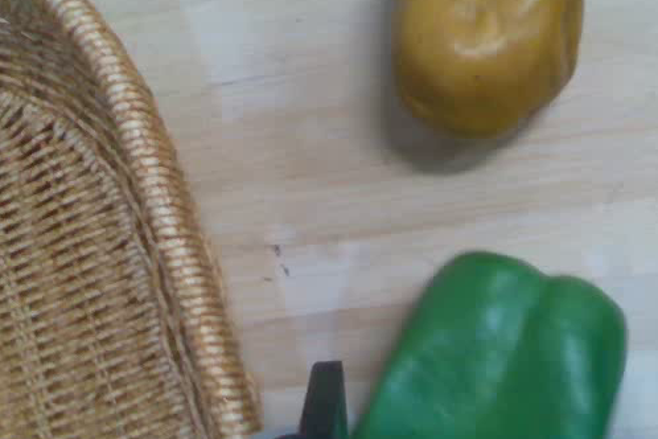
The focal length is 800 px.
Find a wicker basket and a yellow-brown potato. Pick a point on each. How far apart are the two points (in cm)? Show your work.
Wicker basket: at (66, 298), depth ≈ 29.7 cm
Yellow-brown potato: at (486, 20), depth ≈ 22.5 cm
Difference across the image ≈ 16.7 cm
Depth difference = 29.7 − 22.5 = 7.2 cm
Straight-line distance = √(difference across the image² + depth difference²) = √(16.7² + 7.2²) = 18.2 cm
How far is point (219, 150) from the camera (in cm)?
29.4
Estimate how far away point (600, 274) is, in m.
0.268
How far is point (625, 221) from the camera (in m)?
0.267
